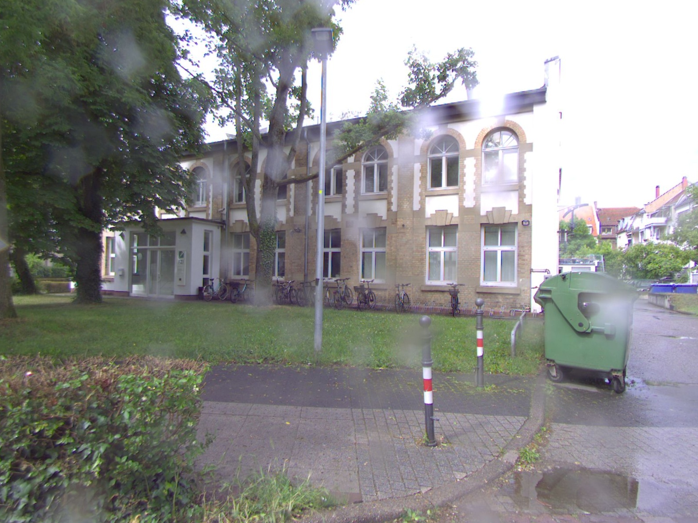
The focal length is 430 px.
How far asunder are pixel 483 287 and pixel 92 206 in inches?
579

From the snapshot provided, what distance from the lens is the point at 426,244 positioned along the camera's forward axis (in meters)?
17.7

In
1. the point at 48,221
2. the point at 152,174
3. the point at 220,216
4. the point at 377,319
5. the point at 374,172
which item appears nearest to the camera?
the point at 377,319

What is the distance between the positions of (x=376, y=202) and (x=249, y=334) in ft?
38.7

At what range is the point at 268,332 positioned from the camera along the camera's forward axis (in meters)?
8.03

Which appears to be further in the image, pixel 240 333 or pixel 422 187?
pixel 422 187

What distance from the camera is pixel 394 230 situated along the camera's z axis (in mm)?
17882

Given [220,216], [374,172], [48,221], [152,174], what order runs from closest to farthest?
[48,221], [152,174], [374,172], [220,216]

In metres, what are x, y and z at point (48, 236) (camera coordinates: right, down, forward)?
(-8.87, -0.72, 12.27)

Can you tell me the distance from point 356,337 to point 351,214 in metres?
11.7

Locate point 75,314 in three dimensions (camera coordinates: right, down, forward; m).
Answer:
(-6.12, 1.14, 9.33)

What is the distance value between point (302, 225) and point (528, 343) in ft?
43.8

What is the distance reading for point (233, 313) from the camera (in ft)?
35.8

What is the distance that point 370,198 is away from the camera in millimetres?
18494

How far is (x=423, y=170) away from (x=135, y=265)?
53.5 ft

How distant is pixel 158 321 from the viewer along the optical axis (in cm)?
876

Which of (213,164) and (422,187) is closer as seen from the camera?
(422,187)

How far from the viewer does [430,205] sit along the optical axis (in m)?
17.4

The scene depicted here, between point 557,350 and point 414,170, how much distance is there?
12.7 m

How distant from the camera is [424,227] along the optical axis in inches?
697

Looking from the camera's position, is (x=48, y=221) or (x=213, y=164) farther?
(x=213, y=164)

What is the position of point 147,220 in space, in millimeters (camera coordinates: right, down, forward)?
(-6958, -1351, 14557)

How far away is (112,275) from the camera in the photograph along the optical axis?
73.0 feet
